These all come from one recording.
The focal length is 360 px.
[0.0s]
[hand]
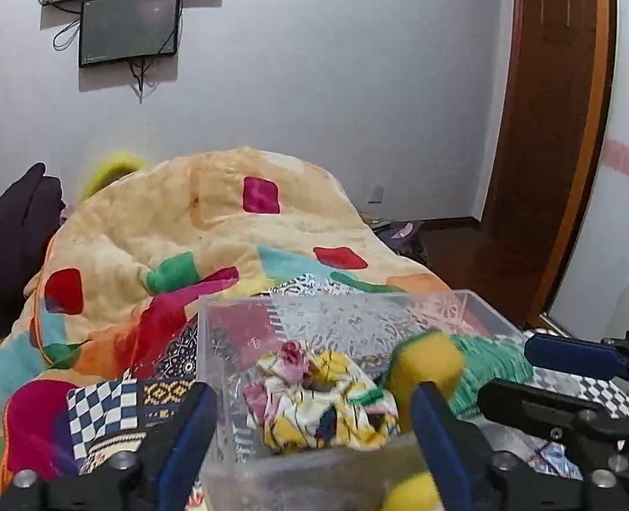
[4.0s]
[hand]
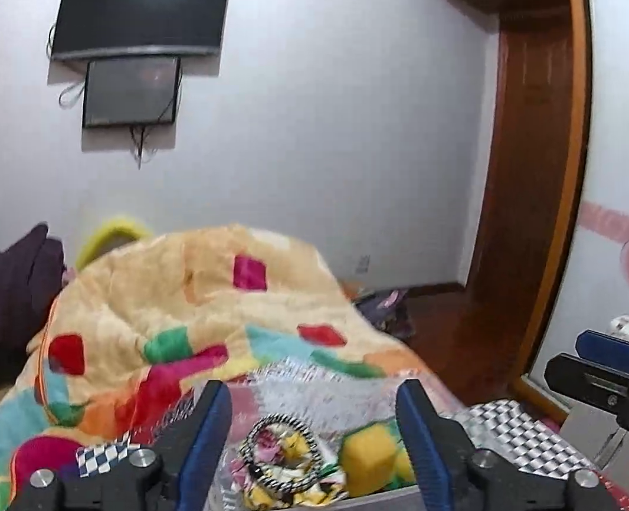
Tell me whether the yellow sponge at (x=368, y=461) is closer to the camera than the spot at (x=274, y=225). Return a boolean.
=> True
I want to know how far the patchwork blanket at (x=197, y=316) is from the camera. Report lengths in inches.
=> ~27.6 in
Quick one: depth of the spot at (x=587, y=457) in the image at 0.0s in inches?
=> ~2.9 in
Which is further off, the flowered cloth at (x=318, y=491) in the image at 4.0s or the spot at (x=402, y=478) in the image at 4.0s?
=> The spot at (x=402, y=478) in the image at 4.0s
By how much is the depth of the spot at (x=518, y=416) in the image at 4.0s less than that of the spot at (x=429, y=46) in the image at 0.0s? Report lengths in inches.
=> 49.8 in
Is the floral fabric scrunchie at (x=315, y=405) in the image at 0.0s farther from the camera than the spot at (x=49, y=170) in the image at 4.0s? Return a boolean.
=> False
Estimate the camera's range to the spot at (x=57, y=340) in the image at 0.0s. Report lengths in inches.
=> ~18.5 in
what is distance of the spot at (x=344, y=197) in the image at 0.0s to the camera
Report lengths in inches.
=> ~36.9 in
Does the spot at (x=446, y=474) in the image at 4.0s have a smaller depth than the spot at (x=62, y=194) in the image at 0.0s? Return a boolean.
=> True
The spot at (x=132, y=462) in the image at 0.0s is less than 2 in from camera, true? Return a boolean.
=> False
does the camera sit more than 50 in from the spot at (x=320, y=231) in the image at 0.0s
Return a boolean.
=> False
